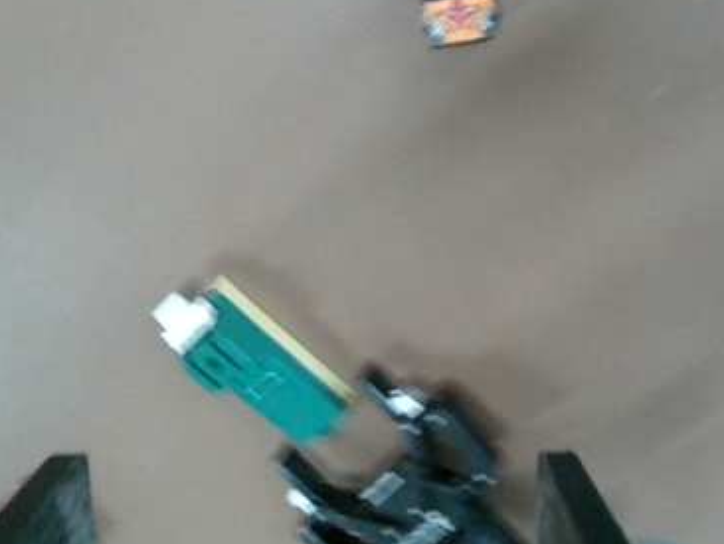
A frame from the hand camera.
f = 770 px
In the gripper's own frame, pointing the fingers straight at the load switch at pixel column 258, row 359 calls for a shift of 2 inches to the left and 3 inches down.
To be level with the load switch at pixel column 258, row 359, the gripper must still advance 12 inches.
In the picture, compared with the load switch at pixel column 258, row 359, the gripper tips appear lower.
